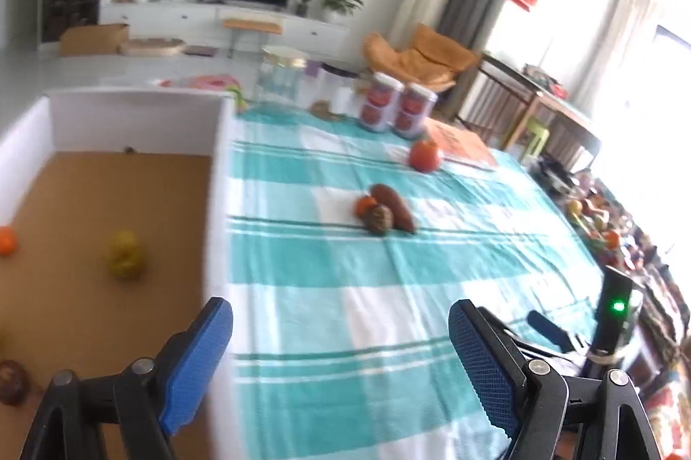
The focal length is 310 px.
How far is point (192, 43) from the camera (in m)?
2.241
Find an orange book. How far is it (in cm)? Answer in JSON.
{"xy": [461, 145], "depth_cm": 71.3}
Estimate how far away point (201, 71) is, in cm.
192.3
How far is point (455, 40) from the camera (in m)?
2.288
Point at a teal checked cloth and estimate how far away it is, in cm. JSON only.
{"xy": [343, 287], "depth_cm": 34.2}
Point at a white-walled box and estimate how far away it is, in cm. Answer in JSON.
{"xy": [219, 196], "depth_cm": 24.3}
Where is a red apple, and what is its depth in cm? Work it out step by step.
Position in the image: (425, 156)
Endpoints: (425, 138), (425, 173)
Apparent span = 173 - 138 = 35 px
Physical span ≈ 6.7 cm
Depth = focal length × physical span / apparent span = 310 × 6.7 / 35 = 59.3 cm
